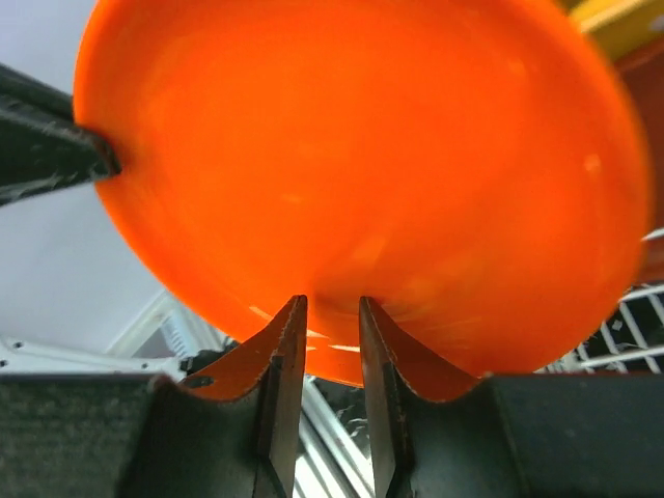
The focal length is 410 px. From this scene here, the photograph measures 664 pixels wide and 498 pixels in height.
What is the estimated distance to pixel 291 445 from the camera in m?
0.101

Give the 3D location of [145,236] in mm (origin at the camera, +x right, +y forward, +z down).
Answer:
(-67, 142, -6)

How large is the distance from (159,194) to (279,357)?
79 mm

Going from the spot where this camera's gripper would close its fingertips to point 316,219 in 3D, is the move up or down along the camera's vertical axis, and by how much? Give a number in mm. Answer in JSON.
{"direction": "up", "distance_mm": 30}

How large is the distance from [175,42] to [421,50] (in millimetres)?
58

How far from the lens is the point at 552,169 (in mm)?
90

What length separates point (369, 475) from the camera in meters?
0.451

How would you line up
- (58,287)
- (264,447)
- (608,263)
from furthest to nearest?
(58,287) → (608,263) → (264,447)

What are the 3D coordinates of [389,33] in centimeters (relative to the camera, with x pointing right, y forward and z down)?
(1.1, 8.3, -4.5)

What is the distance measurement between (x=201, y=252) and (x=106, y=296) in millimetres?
644

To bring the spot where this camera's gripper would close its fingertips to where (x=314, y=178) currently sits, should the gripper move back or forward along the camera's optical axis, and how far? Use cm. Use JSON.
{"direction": "back", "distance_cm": 2.7}

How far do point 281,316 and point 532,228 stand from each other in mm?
73

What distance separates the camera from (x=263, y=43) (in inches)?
3.70

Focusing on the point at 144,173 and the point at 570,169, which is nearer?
the point at 570,169

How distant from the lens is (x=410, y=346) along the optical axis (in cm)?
9.6

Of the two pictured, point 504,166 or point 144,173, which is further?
point 144,173

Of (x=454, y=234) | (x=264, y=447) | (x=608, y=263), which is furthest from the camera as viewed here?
(x=454, y=234)

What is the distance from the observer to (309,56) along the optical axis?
0.310 feet

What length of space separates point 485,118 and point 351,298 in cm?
7.9

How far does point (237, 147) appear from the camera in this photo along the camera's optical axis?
0.121 meters

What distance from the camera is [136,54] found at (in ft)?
0.324

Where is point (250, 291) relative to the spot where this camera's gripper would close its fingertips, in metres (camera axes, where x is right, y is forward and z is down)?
(-0.032, 0.010, -0.005)

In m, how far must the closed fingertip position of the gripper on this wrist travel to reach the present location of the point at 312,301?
0.009

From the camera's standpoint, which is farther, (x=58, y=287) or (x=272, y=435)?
(x=58, y=287)

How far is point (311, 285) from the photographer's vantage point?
151mm

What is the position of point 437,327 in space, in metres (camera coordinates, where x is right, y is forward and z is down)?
(0.034, 0.136, 0.025)

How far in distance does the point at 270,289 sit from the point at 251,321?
1.6 cm
